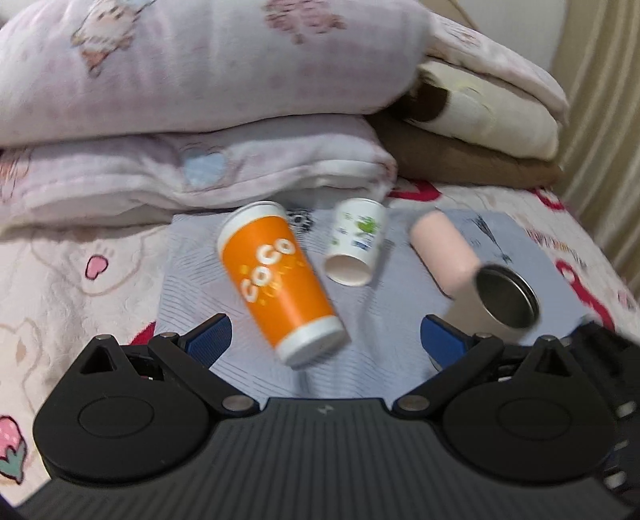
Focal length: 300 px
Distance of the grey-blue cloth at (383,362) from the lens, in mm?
Close to 262mm.
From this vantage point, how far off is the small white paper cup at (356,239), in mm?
Somewhere near 300mm.
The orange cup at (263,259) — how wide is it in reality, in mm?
Maybe 63mm.
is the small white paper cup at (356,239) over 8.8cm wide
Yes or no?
No
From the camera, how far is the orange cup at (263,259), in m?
I'd say 0.242m.
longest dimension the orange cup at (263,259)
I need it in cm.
14.7cm.
